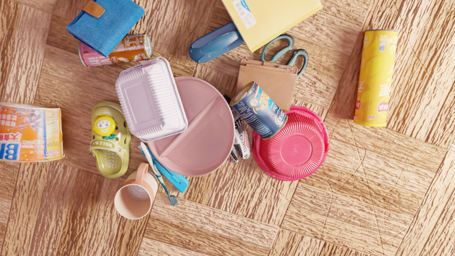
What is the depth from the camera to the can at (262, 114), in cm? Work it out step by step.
Edges: (239, 91), (279, 131)
Physical size across the line of sight: about 12.3 cm
Size in the image = sqrt((279 - 239)^2 + (131 - 91)^2) = 57 px
Focal length: about 330 px
Distance from the camera = focal length * physical size / size in the image = 330 * 12.3 / 57 = 71.2 cm
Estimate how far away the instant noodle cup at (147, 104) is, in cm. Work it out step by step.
Edges: (139, 64), (162, 138)
Physical size across the line of sight: about 17.0 cm
Size in the image = sqrt((162 - 139)^2 + (138 - 64)^2) = 77 px
Distance from the camera = focal length * physical size / size in the image = 330 * 17.0 / 77 = 72.9 cm
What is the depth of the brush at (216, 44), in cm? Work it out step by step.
Edges: (190, 56), (238, 32)
Physical size across the line of sight: about 11.9 cm
Size in the image = sqrt((238 - 190)^2 + (56 - 32)^2) = 54 px
Distance from the camera = focal length * physical size / size in the image = 330 * 11.9 / 54 = 72.7 cm
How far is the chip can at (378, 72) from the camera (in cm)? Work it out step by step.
Edges: (382, 29), (370, 126)
Physical size across the line of sight: about 22.3 cm
Size in the image = sqrt((382 - 370)^2 + (126 - 29)^2) = 98 px
Distance from the camera = focal length * physical size / size in the image = 330 * 22.3 / 98 = 75.1 cm
